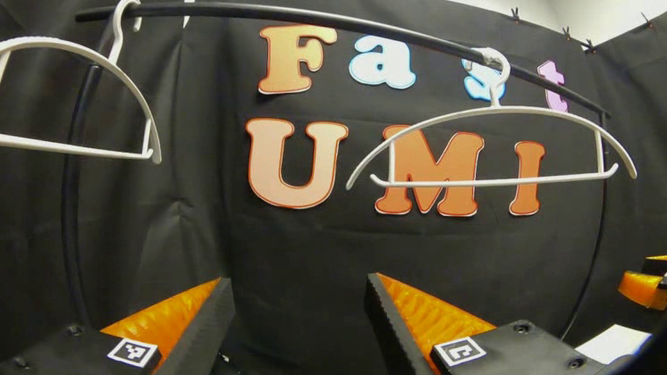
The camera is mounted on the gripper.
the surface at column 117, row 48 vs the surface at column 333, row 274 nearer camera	The surface at column 117, row 48
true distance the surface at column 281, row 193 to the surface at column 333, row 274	0.359 m
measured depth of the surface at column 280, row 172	0.935 m
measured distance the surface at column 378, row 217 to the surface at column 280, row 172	0.363 m
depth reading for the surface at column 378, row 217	0.914 m
